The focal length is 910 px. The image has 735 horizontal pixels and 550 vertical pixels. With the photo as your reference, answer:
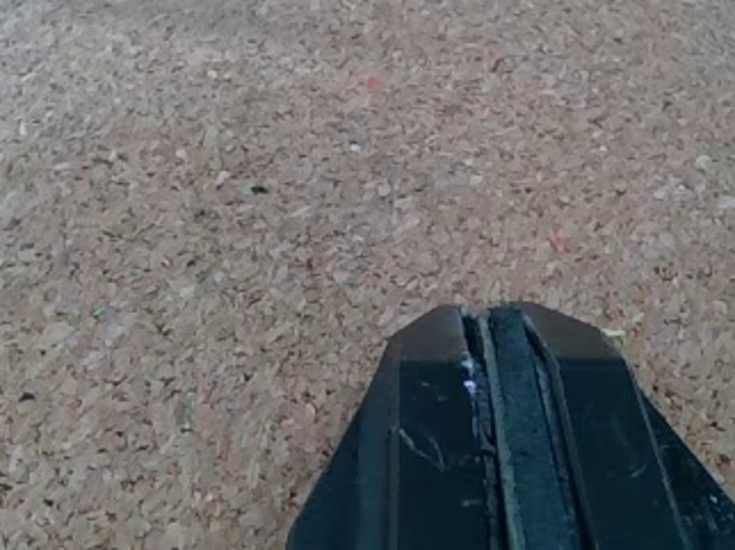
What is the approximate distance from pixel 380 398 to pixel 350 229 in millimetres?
44

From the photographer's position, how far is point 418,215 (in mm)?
127

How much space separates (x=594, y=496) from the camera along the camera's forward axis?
0.07 meters

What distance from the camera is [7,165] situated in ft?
0.45

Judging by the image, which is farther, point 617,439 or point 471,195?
point 471,195

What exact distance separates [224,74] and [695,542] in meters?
0.11

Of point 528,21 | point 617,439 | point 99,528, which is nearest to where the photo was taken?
point 617,439

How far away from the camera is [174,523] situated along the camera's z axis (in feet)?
0.32

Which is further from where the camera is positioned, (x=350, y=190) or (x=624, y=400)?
(x=350, y=190)

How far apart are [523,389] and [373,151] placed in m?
0.07

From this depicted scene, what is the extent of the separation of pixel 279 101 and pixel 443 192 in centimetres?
3.3

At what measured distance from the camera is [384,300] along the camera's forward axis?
0.384ft

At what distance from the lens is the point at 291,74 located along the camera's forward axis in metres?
0.15

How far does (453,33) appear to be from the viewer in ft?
0.51

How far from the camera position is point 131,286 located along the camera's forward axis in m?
0.12

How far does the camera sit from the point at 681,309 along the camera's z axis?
11.5cm

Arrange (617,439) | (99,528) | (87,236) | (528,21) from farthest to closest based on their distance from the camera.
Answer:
1. (528,21)
2. (87,236)
3. (99,528)
4. (617,439)

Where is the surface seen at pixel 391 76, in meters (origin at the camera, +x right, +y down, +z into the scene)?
(0.004, -0.033, 0.148)

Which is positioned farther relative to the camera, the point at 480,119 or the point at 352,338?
the point at 480,119

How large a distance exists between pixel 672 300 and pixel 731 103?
0.147 feet

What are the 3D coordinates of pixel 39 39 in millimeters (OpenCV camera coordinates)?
(-57, -41, 157)

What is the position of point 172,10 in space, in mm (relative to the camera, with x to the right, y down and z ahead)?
(-35, -48, 162)

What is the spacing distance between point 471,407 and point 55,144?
0.09m
